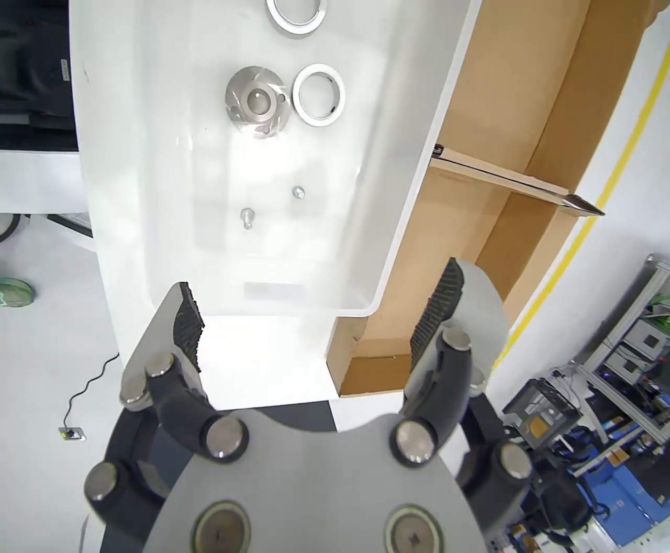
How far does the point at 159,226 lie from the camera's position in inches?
10.13

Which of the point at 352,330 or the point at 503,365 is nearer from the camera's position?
the point at 352,330

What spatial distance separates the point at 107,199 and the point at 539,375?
10.575 feet

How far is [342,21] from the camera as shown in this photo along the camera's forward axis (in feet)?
0.69

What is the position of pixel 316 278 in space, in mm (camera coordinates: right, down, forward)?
(-11, 16, 333)

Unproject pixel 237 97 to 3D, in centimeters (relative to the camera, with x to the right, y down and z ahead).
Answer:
(-7.2, -14.1, 20.9)

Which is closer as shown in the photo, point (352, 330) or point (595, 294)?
point (352, 330)

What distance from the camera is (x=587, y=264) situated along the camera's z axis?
5.318 ft

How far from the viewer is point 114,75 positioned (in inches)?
7.54

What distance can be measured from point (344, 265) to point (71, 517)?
3.09 meters

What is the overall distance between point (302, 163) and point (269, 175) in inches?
1.43

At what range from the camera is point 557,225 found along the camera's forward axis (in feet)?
1.50

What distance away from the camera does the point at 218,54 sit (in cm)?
20.4

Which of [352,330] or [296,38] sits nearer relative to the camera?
[296,38]

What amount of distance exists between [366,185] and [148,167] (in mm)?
214

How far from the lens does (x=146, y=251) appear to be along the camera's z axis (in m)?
0.27

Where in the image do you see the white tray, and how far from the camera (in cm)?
[157, 220], 25.4 cm

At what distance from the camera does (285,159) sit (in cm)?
25.6
